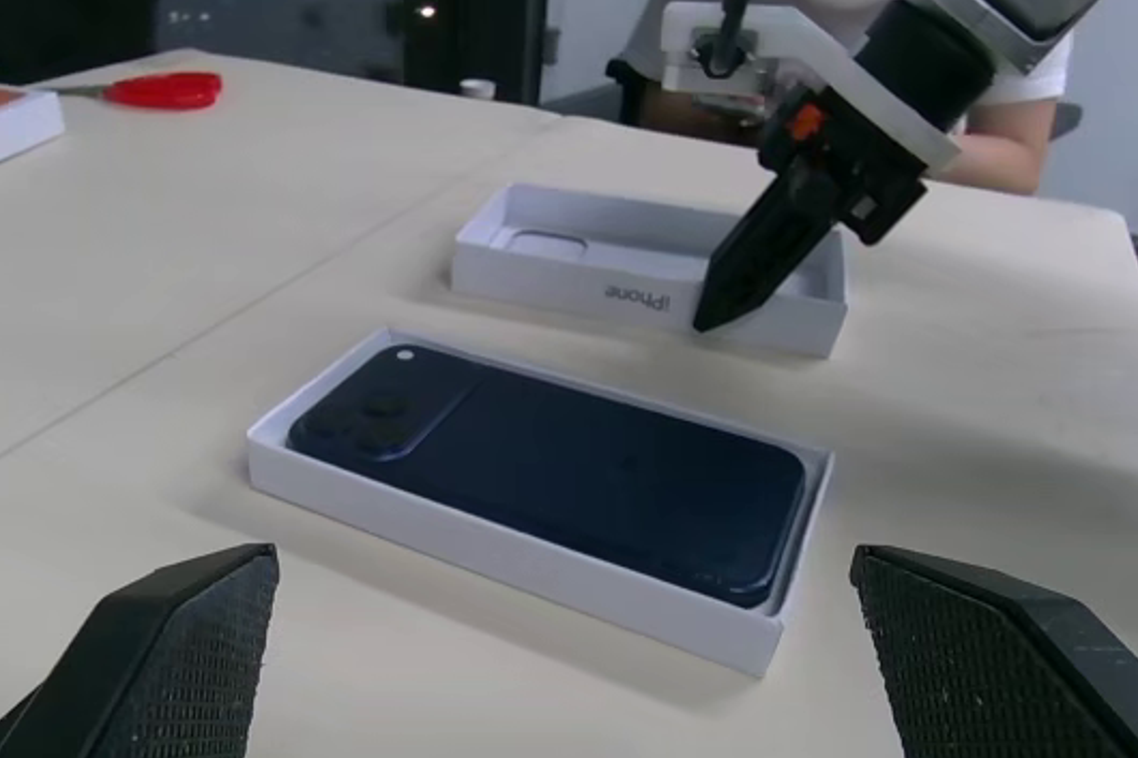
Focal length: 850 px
Query: how far is the lid from the camera along each axis (x right, y down, z forward)? give three numbers in inches.
Result: (2.3, -3.6, 15.4)
